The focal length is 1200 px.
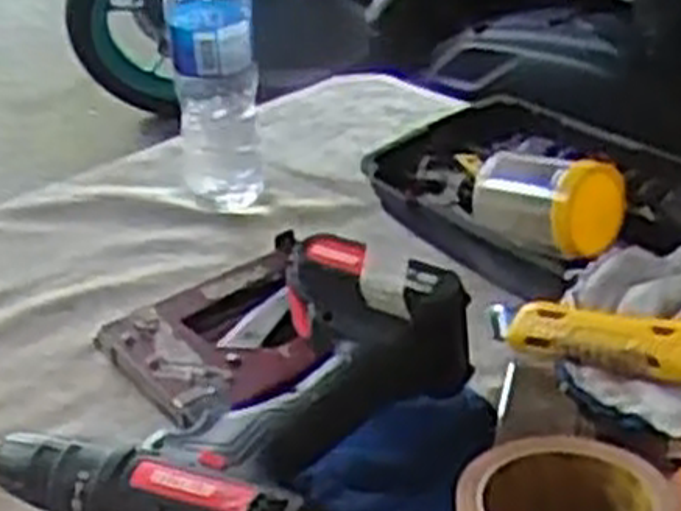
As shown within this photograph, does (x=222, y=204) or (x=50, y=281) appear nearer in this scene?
(x=50, y=281)

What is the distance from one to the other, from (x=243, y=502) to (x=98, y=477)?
84mm

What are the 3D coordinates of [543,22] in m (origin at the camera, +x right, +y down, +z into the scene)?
(0.290, -0.335, 1.768)

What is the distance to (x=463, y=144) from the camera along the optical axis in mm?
987

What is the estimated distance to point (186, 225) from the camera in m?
0.932

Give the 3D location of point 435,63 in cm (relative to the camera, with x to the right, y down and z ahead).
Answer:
(16.2, -33.1, 209.5)

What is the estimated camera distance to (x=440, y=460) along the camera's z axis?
2.145 ft

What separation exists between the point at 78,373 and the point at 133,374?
1.79 inches

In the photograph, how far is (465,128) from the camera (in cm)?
101.4

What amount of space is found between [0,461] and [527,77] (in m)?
1.289

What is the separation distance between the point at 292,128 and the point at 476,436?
18.75 inches

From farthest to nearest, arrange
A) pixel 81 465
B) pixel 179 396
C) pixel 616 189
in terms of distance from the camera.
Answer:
1. pixel 616 189
2. pixel 179 396
3. pixel 81 465

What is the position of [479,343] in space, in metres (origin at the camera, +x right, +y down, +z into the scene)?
(0.087, 0.056, 0.774)

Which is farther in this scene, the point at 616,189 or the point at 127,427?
the point at 616,189

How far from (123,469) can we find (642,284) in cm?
32.4

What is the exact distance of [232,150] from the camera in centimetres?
94.2

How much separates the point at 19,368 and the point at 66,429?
7.6cm

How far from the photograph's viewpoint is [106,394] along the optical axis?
0.731 meters

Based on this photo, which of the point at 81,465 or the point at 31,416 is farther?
the point at 31,416

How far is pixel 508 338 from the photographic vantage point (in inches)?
29.64

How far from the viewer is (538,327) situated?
72.8 cm

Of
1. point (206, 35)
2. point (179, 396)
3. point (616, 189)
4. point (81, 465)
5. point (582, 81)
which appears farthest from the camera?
point (582, 81)

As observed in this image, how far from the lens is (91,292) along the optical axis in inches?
32.94
